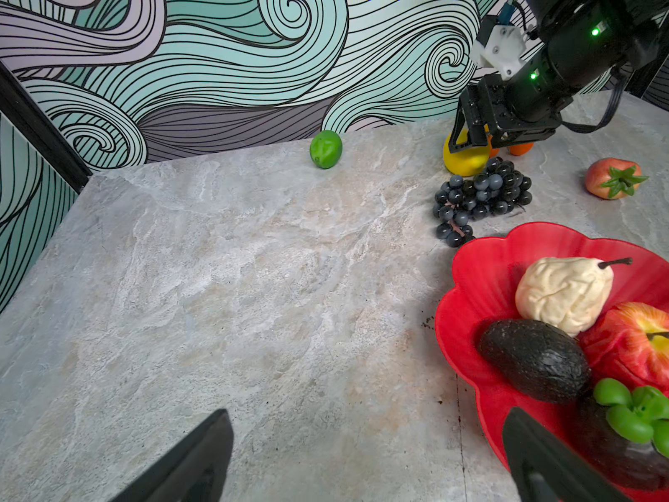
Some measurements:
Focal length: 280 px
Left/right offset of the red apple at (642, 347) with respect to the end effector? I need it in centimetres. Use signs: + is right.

+20.2

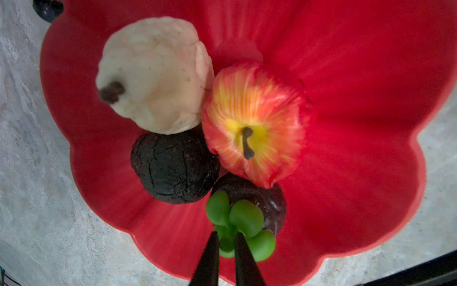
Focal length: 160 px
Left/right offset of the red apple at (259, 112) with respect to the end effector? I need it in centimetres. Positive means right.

+1.6

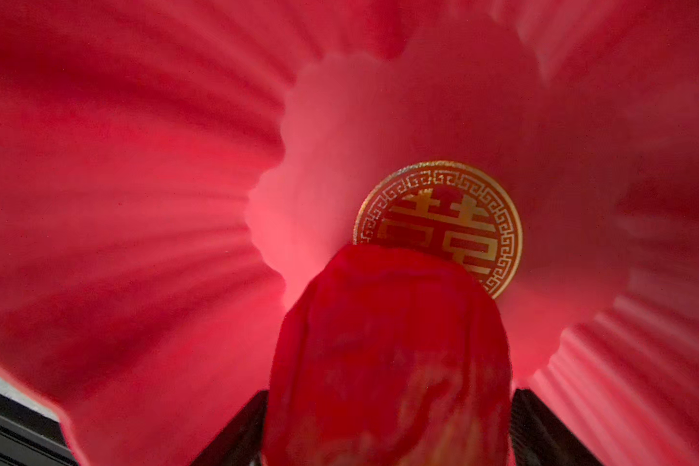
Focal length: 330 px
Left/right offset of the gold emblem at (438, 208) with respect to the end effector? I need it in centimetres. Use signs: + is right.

+1.7

